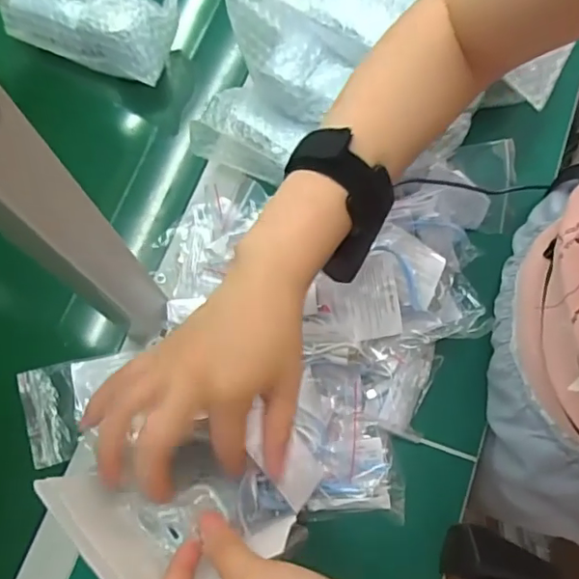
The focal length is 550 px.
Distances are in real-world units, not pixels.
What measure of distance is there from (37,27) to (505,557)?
64.1 centimetres

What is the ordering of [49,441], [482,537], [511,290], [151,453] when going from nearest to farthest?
[151,453] < [482,537] < [511,290] < [49,441]

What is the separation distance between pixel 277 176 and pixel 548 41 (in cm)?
27.5

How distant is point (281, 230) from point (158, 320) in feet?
0.674

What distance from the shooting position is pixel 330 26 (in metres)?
0.489

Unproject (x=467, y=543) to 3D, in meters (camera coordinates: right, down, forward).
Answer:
(0.100, 0.143, 0.295)

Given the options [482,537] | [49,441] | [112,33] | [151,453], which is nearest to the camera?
[151,453]

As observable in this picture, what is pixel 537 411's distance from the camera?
396 millimetres

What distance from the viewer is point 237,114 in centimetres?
53.1

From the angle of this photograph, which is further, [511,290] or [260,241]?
[511,290]

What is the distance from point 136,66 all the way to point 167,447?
440 millimetres

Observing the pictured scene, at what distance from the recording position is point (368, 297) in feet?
1.519

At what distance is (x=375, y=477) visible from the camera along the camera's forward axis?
1.501ft

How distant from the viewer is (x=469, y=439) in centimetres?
47.6

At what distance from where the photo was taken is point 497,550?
0.967ft

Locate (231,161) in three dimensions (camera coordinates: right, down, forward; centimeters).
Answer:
(-5.6, -12.2, 54.9)

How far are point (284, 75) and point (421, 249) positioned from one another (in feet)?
0.641

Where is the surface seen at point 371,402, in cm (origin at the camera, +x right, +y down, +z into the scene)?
(7.3, 10.1, 48.0)

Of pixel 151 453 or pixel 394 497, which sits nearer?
pixel 151 453

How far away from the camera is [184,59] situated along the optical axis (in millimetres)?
677

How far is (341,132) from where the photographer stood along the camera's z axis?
0.322m

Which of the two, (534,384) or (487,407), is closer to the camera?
(534,384)

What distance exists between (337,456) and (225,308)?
230 mm
